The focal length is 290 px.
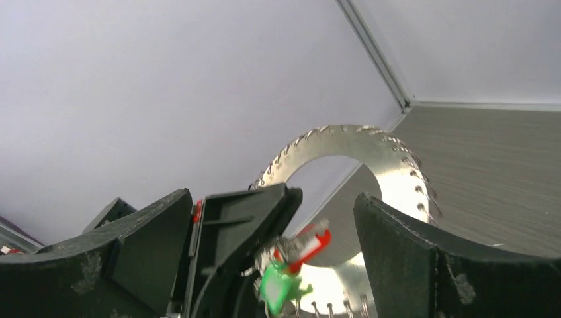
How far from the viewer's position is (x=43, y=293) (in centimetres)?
5.6

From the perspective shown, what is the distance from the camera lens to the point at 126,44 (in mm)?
654

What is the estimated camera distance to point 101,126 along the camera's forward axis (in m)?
0.672

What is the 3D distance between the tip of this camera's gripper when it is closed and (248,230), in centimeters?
7.5

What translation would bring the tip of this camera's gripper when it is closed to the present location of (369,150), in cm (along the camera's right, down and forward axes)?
(6.7, -2.6, 4.8)

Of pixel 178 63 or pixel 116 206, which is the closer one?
pixel 116 206

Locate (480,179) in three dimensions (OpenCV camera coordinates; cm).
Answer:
(41.6, 3.4, 57.9)

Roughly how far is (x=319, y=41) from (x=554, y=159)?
605 mm

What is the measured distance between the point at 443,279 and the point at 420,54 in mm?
864

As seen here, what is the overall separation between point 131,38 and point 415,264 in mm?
753

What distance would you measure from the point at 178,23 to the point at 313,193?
609mm

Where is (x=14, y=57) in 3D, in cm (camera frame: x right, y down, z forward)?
(-54.4, -21.7, 58.8)

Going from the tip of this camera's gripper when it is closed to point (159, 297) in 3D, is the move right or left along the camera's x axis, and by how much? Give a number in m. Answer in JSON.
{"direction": "left", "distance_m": 0.042}

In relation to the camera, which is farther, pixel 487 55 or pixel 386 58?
pixel 386 58

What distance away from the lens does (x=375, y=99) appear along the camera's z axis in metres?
0.951

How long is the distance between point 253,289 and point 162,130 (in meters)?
0.589

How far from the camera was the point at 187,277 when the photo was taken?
0.721 feet

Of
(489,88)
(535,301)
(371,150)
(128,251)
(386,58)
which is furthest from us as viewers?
(386,58)

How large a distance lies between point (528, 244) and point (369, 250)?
0.494 meters

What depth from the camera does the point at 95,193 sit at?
70.2 cm

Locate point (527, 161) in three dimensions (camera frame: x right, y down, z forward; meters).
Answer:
(0.478, -0.001, 0.540)

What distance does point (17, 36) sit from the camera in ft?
1.912

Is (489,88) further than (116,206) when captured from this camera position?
Yes

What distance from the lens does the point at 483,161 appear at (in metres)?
0.603

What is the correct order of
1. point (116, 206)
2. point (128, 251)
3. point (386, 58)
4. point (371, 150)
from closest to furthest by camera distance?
1. point (128, 251)
2. point (371, 150)
3. point (116, 206)
4. point (386, 58)

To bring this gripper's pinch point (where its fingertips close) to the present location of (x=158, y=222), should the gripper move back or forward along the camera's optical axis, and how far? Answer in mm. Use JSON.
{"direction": "back", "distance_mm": 41}

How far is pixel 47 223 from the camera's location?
0.674 metres
